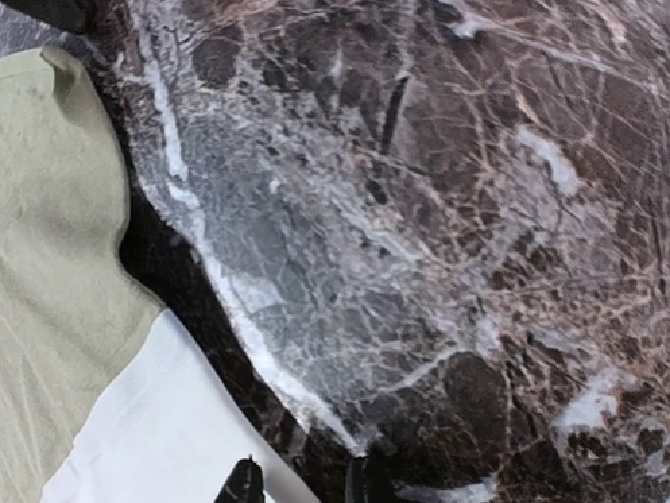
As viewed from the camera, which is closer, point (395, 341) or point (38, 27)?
point (395, 341)

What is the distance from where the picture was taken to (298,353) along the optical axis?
0.099 meters

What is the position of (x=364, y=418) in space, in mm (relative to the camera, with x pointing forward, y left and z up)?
(93, -7, -35)

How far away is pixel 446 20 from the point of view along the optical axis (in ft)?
0.277

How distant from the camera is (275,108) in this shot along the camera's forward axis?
0.328 ft

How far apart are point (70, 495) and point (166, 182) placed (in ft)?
0.400

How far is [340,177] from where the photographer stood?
94mm

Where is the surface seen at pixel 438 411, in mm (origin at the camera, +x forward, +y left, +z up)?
(87, -21, -32)

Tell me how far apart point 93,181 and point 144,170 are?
2.0 cm

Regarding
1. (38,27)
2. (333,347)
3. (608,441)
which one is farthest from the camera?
(38,27)

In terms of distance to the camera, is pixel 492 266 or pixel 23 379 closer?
pixel 492 266

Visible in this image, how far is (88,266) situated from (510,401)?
0.111m

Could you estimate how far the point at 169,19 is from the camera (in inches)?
4.44

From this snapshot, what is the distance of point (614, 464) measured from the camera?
73 mm

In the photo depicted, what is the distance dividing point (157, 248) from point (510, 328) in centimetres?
8.7

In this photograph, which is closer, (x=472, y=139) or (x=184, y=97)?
(x=472, y=139)

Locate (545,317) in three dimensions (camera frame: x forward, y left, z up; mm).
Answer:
(79, -39, -12)

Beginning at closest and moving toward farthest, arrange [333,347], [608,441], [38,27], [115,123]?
[608,441] → [333,347] → [115,123] → [38,27]

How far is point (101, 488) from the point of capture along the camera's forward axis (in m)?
0.125

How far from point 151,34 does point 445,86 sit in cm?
8.5

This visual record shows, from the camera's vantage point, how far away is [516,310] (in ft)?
0.266

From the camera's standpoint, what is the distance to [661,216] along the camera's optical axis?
2.76 inches

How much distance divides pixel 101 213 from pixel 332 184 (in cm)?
6.9
